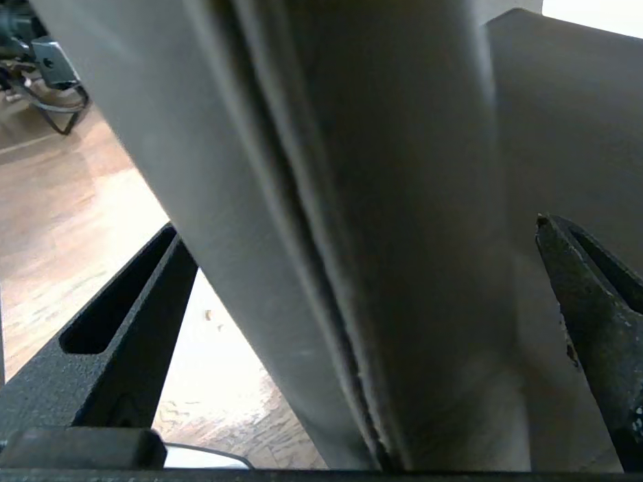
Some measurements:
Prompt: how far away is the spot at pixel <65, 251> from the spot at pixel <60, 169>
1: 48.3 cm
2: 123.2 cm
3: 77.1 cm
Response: 1

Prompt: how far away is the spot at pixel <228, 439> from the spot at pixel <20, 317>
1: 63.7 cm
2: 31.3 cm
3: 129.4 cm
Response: 1

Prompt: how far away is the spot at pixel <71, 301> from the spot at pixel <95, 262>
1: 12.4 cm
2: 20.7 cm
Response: 1

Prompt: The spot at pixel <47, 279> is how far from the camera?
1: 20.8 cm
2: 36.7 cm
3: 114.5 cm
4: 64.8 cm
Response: 3

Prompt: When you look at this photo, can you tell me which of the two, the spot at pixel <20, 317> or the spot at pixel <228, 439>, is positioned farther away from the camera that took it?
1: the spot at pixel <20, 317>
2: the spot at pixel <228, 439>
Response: 1

